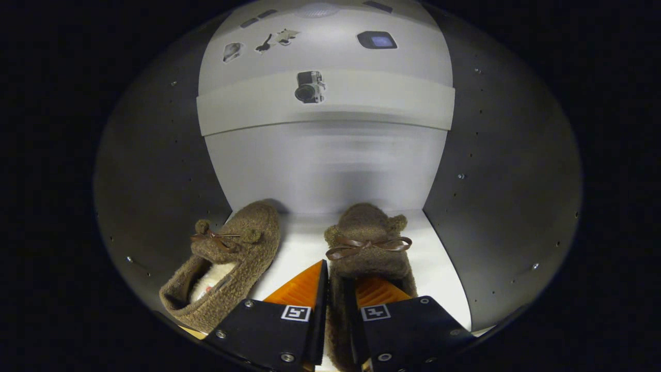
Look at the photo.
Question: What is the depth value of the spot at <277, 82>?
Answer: 0.146 meters

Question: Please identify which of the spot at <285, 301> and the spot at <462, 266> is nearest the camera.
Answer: the spot at <285, 301>

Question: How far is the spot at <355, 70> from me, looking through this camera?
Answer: 0.140 meters

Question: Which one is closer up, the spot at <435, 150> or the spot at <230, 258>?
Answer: the spot at <230, 258>

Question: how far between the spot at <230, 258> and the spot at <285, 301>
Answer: 0.076 meters

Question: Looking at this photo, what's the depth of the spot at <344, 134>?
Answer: 0.187 meters

